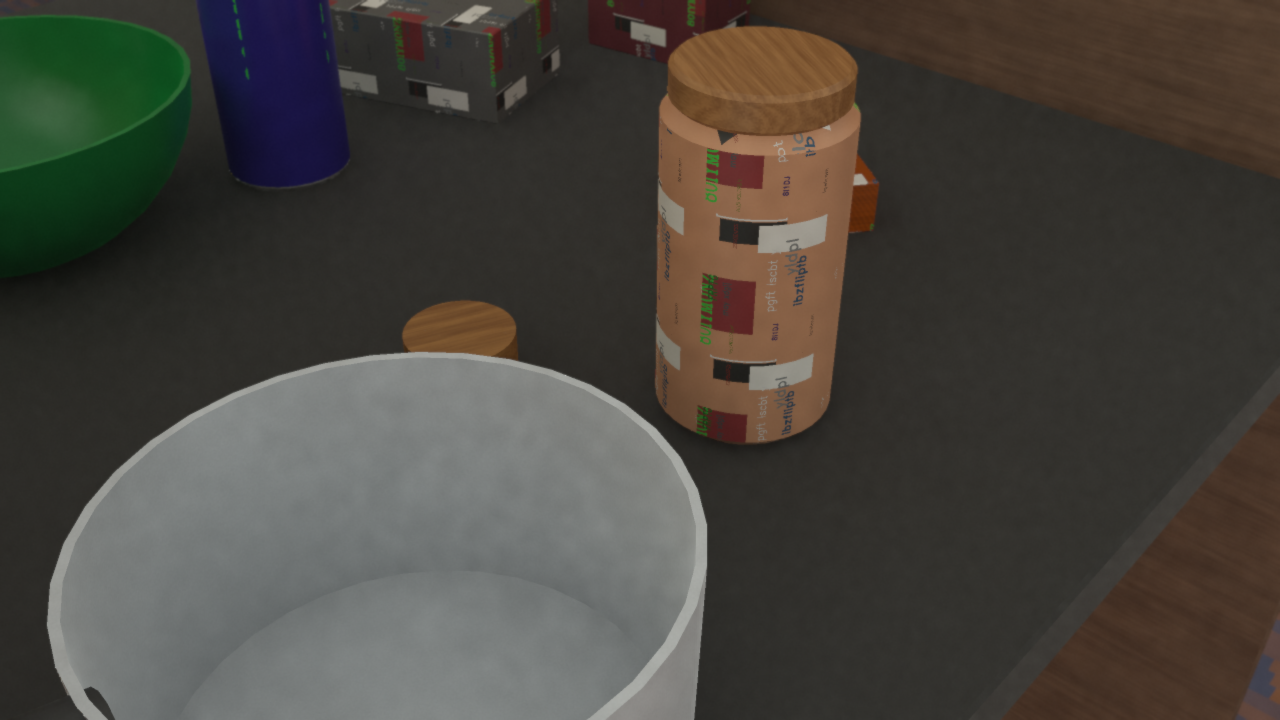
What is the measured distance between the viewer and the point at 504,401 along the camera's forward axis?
41.7 centimetres

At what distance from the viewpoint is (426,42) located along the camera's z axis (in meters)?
0.762

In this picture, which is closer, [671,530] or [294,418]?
[671,530]

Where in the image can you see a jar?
(752, 229)

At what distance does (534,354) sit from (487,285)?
0.064 metres

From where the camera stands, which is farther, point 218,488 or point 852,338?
point 852,338

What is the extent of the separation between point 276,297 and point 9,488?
15.6 centimetres

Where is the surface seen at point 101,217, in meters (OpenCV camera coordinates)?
(-0.249, -0.066, 0.598)

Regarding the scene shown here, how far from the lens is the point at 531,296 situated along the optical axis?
2.027ft

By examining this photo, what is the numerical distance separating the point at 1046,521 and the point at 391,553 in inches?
9.59

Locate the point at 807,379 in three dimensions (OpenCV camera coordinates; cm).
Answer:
(6.6, 0.8, 51.0)

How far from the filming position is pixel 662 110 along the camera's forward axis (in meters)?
0.473

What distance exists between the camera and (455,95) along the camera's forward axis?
0.774 meters

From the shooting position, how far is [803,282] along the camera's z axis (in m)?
0.480

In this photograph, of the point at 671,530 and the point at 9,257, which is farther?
the point at 9,257

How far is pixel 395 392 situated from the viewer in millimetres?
417

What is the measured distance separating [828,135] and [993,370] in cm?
16.9

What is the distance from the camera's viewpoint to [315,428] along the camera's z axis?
1.362 feet
